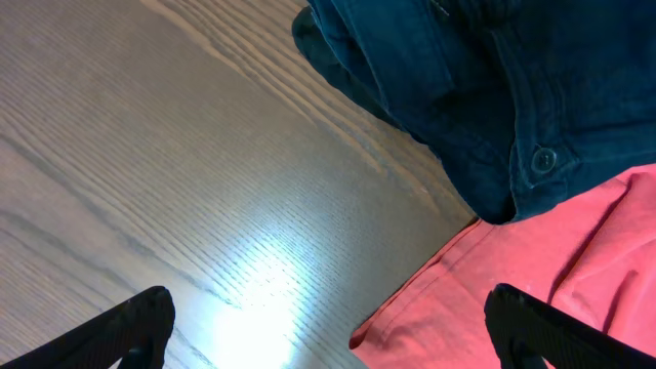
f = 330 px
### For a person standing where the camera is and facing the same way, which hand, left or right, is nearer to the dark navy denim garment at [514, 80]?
right

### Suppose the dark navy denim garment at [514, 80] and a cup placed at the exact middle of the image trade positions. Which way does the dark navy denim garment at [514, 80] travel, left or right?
left

